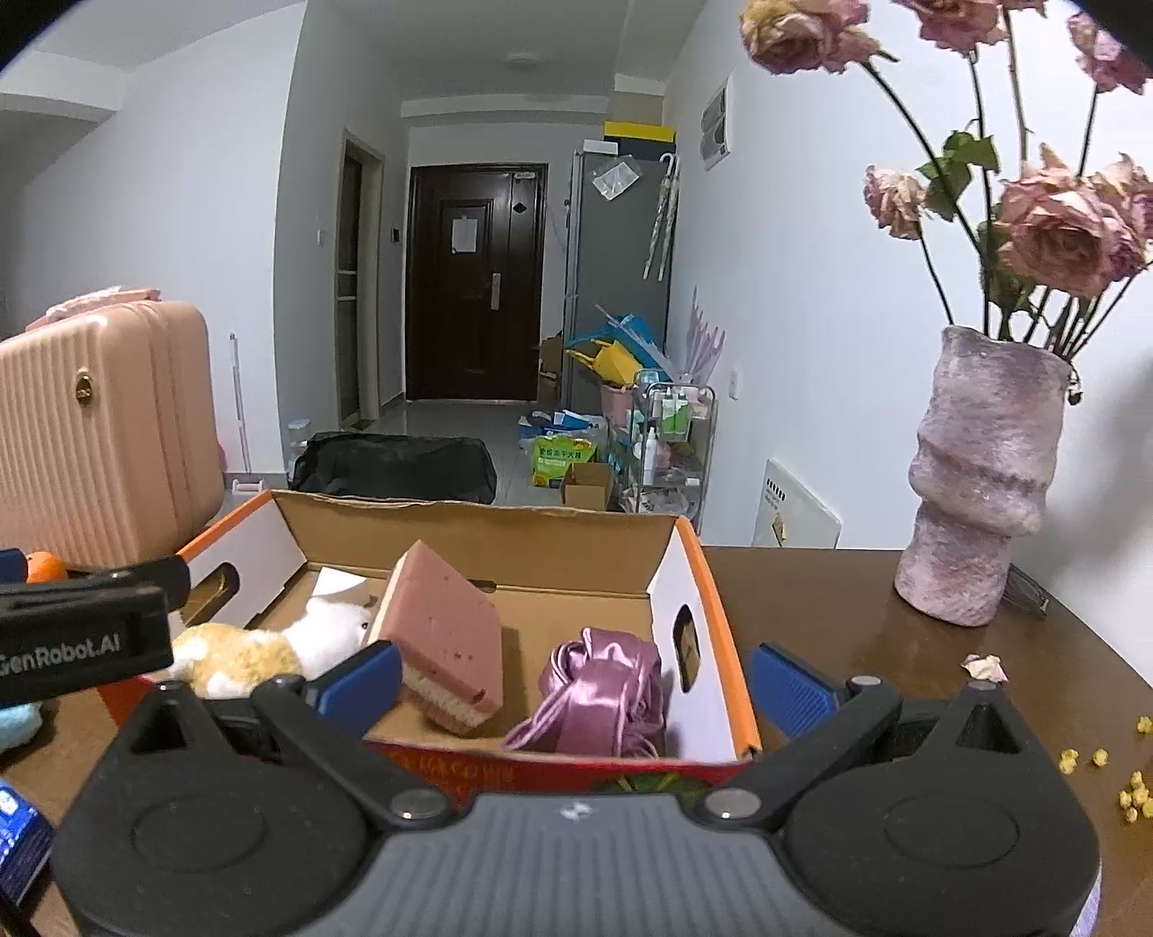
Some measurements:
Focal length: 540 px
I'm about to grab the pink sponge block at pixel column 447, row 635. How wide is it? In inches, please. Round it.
3
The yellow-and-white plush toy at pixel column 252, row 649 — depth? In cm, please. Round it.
22
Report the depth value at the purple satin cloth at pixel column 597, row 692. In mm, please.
202
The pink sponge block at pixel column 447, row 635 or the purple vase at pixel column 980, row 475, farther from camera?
purple vase
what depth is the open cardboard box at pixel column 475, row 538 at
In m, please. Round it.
0.38
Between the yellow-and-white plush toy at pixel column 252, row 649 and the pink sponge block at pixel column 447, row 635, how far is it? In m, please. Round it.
0.10
